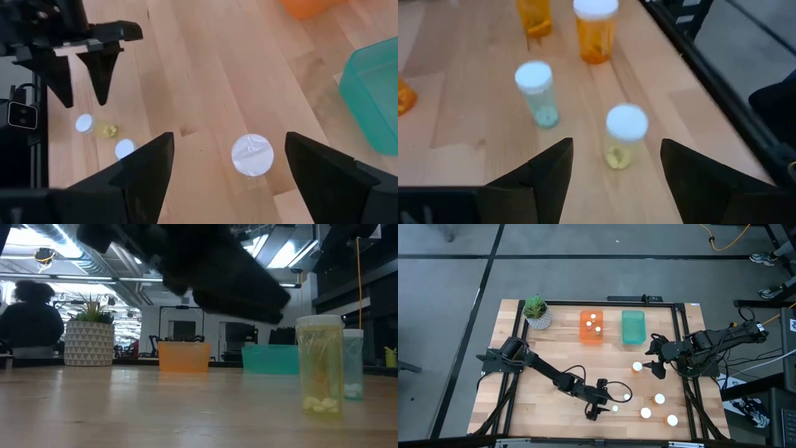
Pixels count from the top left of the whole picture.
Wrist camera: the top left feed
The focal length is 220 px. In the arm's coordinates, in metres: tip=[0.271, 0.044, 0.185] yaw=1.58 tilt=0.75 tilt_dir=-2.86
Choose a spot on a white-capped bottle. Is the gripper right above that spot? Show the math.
White-capped bottle: pixel (252, 154)
Spot straight below the gripper: (252, 163)
Gap right in the picture ~ 0.001 m
Gap up in the picture ~ 0.010 m
Picture right, in the arm's axes = (cos(yaw), sin(yaw)) = (cos(1.58), sin(1.58)) = (-0.009, 1.000)
Picture up, in the arm's axes = (-sin(yaw), cos(yaw)) = (-1.000, -0.009)
Move = gap right * picture right + gap up * picture up = 0.001 * (-0.009, 1.000) + 0.010 * (-1.000, -0.009) = (-0.010, 0.001) m
New position = tip + move = (0.271, 0.044) + (-0.010, 0.001) = (0.261, 0.045) m
Length of the move = sqrt((-0.010)**2 + 0.001**2) = 0.010 m
Lined up (within 0.02 m)? 0.010 < 0.02, so yes
